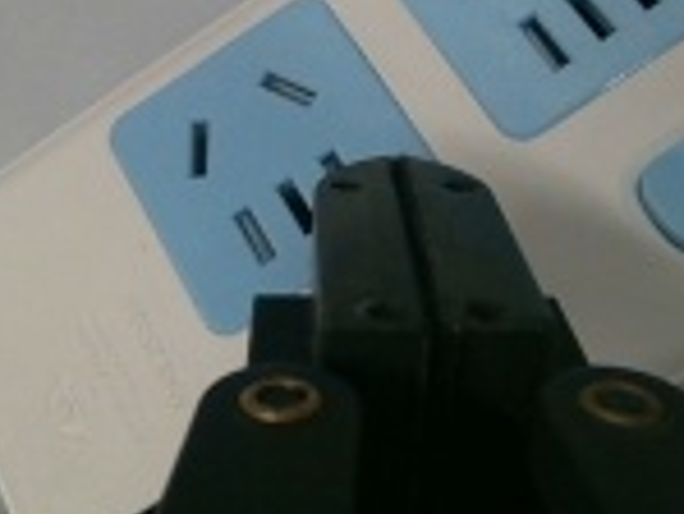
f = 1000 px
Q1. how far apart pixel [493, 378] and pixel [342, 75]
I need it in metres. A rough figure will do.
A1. Approximately 0.06 m.

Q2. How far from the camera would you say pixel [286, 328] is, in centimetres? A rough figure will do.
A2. Approximately 9 cm.

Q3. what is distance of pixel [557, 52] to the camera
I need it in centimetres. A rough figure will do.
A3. About 12 cm.

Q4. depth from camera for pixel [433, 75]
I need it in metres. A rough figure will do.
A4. Pixel [433, 75] sits about 0.12 m away.

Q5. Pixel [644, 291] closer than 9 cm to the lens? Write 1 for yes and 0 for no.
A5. 0

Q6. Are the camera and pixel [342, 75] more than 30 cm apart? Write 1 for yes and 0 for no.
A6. 0

